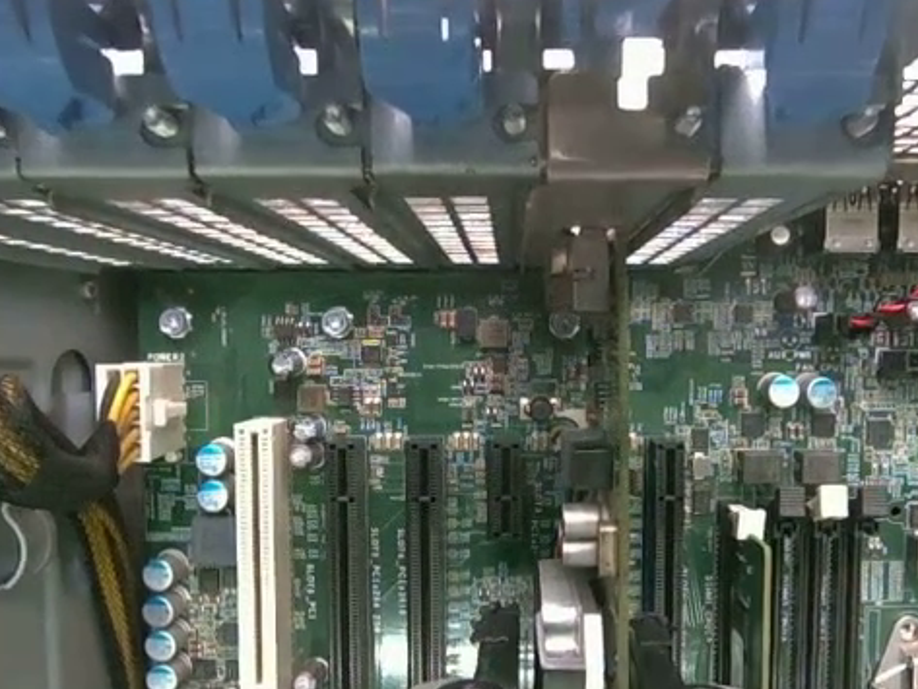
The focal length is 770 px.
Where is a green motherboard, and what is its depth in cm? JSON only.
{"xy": [396, 377], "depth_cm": 19.8}
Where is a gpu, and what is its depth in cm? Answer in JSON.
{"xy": [567, 655], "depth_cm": 13.4}
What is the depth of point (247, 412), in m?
0.198
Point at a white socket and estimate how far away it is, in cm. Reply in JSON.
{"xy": [264, 559], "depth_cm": 18.6}
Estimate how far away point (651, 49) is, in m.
0.087
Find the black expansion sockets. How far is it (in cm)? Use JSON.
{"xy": [426, 530], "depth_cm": 19.9}
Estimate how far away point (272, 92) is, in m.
0.079
